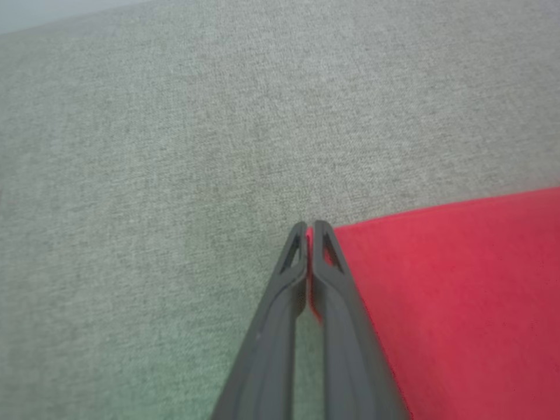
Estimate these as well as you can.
Give me the range from the camera to the point at x=524, y=318.
[A] 15.5 centimeters [B] 8.4 centimeters [C] 4.6 centimeters [D] 28.5 centimeters
=> [B] 8.4 centimeters
Give me the range from the camera to the point at x=245, y=77.
[A] 6.7 centimeters [B] 13.3 centimeters [C] 26.6 centimeters
=> [B] 13.3 centimeters
Give me the range from the camera to the point at x=53, y=228.
[A] 11.6 centimeters [B] 6.9 centimeters [C] 19.2 centimeters
=> [A] 11.6 centimeters
Give me the range from the camera to the point at x=185, y=122.
[A] 12.7 centimeters [B] 20.8 centimeters [C] 34.0 centimeters
=> [A] 12.7 centimeters
Give me the range from the camera to the point at x=559, y=378.
[A] 7.7 centimeters [B] 1.8 centimeters [C] 3.7 centimeters [D] 0.9 centimeters
=> [A] 7.7 centimeters
